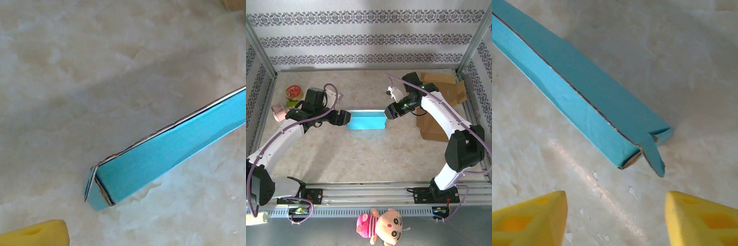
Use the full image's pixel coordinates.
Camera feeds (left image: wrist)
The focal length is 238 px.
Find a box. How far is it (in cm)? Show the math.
Pixel: (192, 141)
Edges: (184, 117), (203, 148)
Size in the image = sqrt((203 - 184)**2 + (148 - 117)**2) = 36 px
Physical size ~ 2.8 cm
Depth = focal length * physical size / size in the image = 238 * 2.8 / 36 = 18.5 cm
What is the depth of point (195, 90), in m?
0.362
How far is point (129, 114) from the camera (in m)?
0.317
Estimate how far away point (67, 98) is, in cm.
29.8
